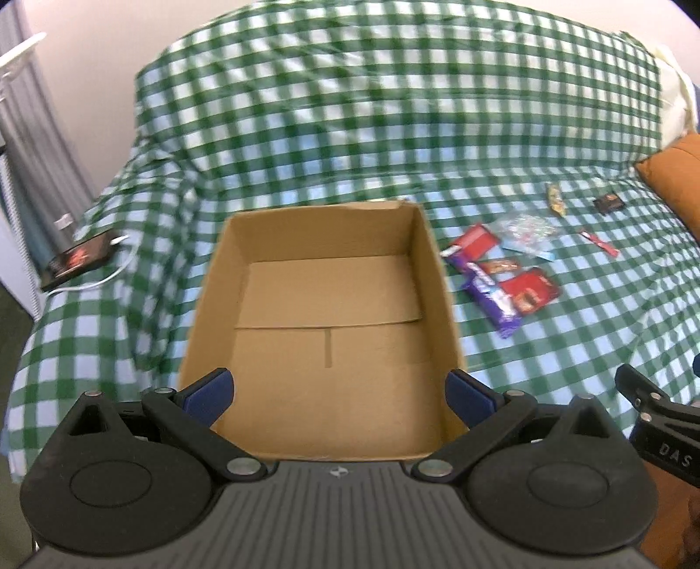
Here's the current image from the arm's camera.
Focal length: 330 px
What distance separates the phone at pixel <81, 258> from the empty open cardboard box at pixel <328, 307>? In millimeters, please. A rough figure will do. Straight line: 397 millimeters.
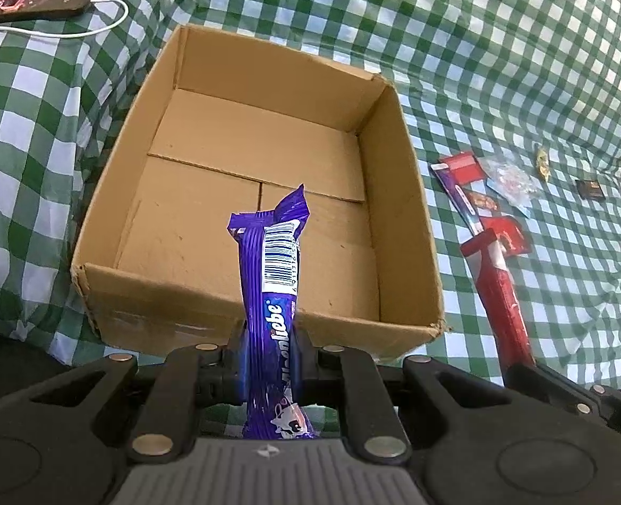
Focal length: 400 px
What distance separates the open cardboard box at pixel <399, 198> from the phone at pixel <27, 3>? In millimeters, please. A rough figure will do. Straight line: 467 millimeters.
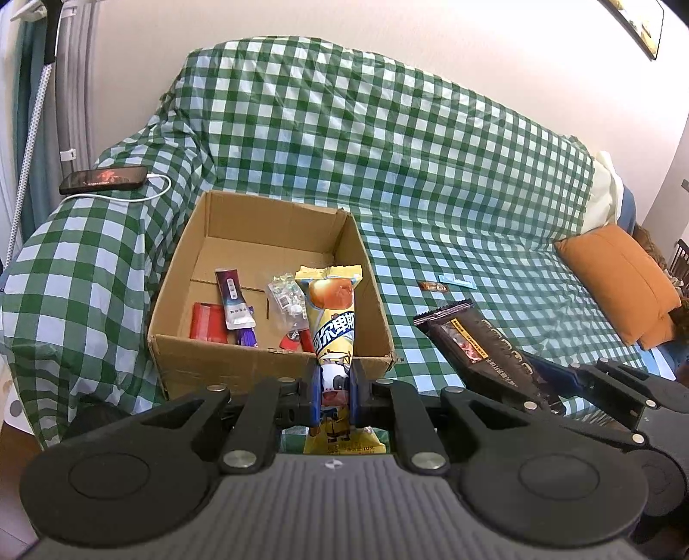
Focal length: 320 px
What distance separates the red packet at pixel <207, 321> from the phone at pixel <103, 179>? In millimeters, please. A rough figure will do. Straight line: 306 millimeters.
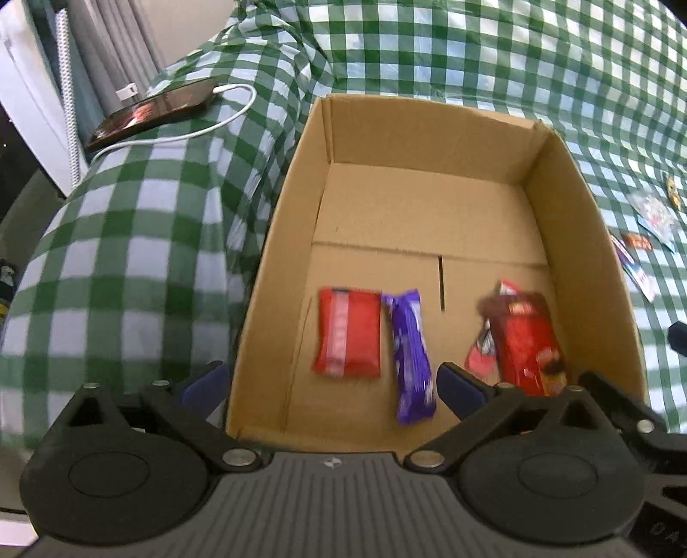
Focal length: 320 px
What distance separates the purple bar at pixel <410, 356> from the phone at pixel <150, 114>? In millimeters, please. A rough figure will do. Straight line: 347 millimeters.
